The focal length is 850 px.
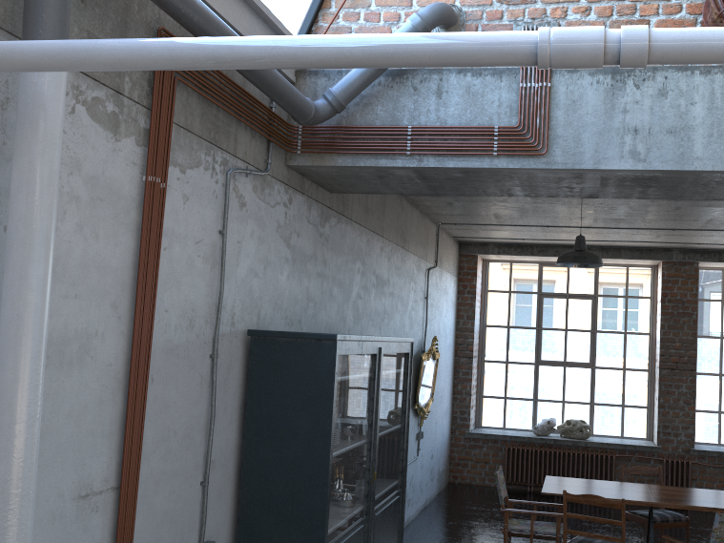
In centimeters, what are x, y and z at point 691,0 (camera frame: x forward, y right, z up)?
(532, 212, 175)

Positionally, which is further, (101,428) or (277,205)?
(277,205)

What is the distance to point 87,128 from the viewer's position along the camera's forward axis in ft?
11.7

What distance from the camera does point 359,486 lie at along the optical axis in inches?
230

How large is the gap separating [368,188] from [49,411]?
3.59 meters

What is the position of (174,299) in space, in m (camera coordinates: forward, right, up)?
(4.35, -0.95, -0.14)

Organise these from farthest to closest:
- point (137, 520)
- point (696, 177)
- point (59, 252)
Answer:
point (696, 177) → point (137, 520) → point (59, 252)

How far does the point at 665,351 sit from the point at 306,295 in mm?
8388

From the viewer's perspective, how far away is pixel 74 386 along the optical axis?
3552 millimetres

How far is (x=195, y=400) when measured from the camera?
4629mm

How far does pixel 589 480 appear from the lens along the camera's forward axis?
8.83 meters

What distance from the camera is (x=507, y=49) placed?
2.25 metres

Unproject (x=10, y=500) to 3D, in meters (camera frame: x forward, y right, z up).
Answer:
(2.78, -1.12, -0.73)

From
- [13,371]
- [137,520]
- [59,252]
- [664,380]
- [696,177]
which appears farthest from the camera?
[664,380]

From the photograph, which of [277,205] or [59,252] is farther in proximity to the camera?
[277,205]

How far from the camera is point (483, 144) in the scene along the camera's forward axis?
5.45m

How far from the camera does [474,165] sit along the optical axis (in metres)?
5.48

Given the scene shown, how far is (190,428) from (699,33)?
11.0ft

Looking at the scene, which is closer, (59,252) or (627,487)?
(59,252)

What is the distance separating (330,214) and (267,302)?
148 centimetres

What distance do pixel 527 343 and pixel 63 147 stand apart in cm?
1166

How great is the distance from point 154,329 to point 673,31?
2864 mm

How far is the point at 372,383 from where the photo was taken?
20.0 feet
